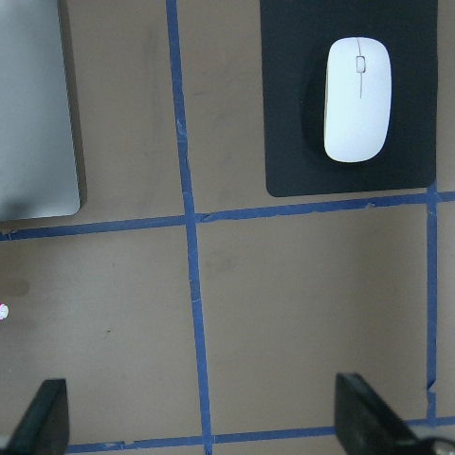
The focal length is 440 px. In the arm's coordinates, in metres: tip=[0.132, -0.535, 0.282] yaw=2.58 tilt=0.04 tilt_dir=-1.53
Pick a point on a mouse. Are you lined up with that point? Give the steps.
Mouse: at (358, 68)
Spot straight below the gripper: (185, 262)
Gap right in the image ≈ 0.156 m
Gap up in the image ≈ 0.178 m
Image right, in the arm's axes = (cos(yaw), sin(yaw)) = (cos(2.58), sin(2.58)) = (-0.846, 0.533)
Image up, in the arm's axes = (-sin(yaw), cos(yaw)) = (-0.533, -0.846)
Move = gap right × image right + gap up × image up = 0.156 × (-0.846, 0.533) + 0.178 × (-0.533, -0.846) = (-0.227, -0.067) m
New position = tip + move = (0.132, -0.535) + (-0.227, -0.067) = (-0.095, -0.602) m
Distance to move = √((-0.227)² + (-0.067)²) = 0.237 m
Lined up (within 0.02 m)? 0.237 ≥ 0.02, so no
